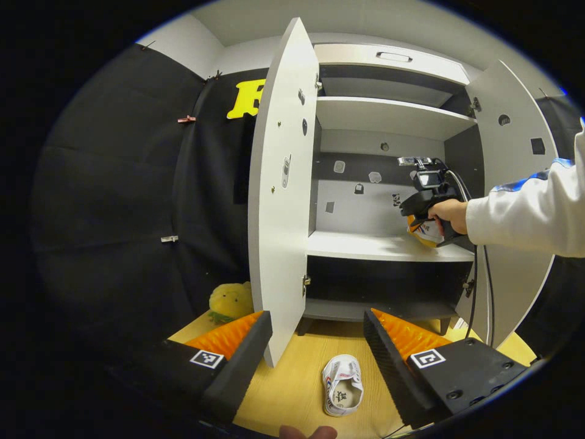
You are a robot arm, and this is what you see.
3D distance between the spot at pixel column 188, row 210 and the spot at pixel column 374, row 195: 87.5 cm
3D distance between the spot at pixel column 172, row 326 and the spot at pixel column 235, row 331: 105.5 cm
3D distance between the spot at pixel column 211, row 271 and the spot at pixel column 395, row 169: 102.7 cm
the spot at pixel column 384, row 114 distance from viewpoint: 46.2 cm
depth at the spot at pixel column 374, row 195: 66.0 cm
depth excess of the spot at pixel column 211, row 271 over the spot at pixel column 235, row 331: 84.9 cm
